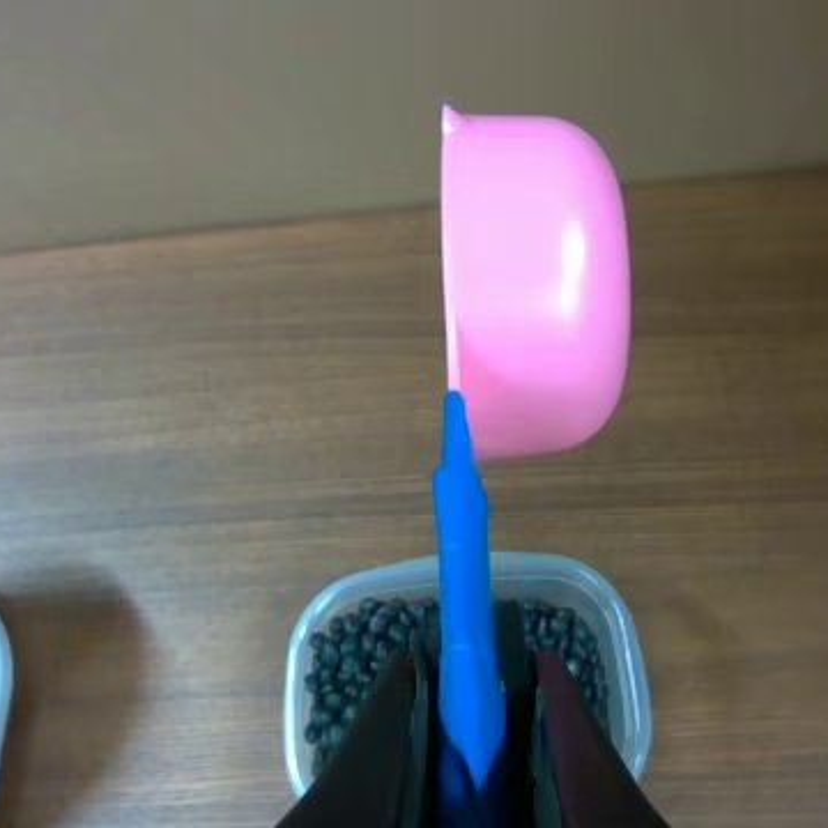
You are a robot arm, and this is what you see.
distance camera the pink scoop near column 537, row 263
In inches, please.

5.1 in.

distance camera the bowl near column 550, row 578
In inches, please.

13.7 in.

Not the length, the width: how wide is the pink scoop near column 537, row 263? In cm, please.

3.4 cm.

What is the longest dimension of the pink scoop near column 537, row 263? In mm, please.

64 mm.

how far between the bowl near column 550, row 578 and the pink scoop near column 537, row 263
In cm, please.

24.4 cm.

